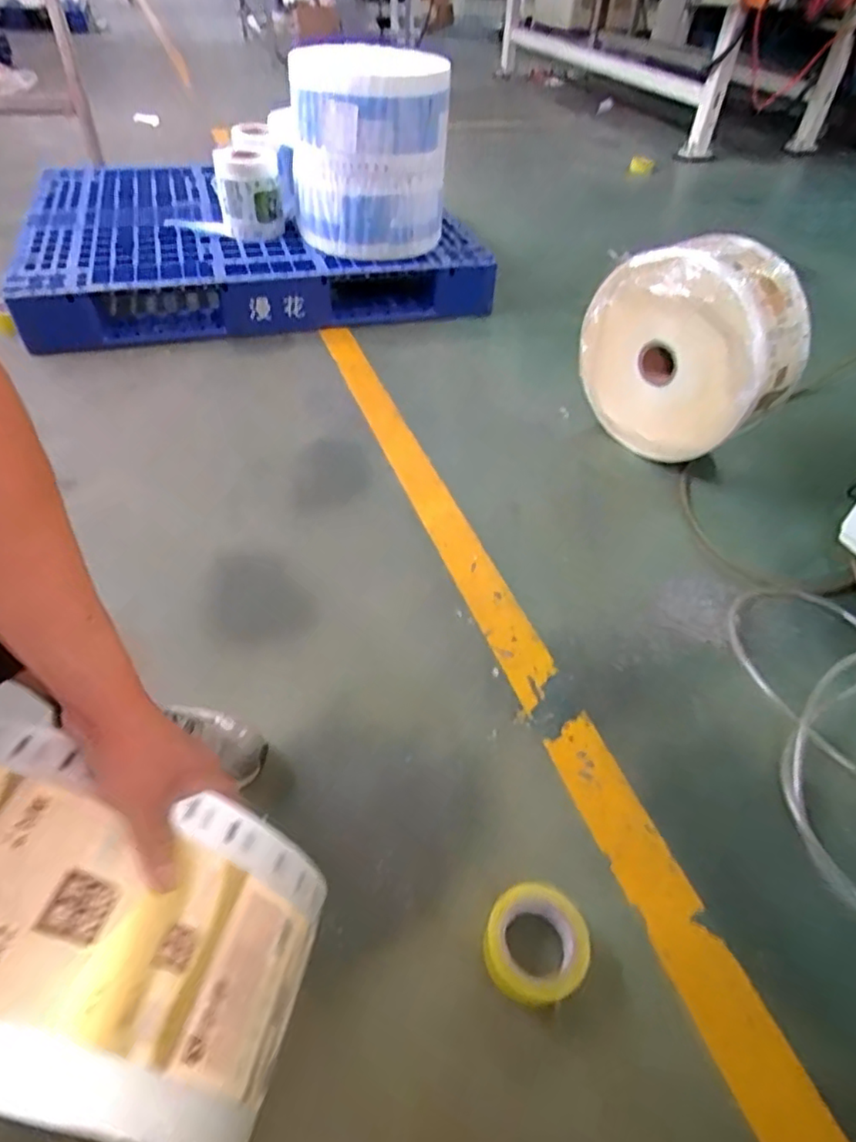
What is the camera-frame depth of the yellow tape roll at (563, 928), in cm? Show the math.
Opposite edges: (536, 882), (536, 1008)
Physical size parallel to the image plane ≈ 14.3 cm
Size in pixels = 1008 - 882 = 126 px
Focal length ≈ 610 px
Depth = focal length * physical size / size in pixels = 610 * 14.3 / 126 = 69.2 cm
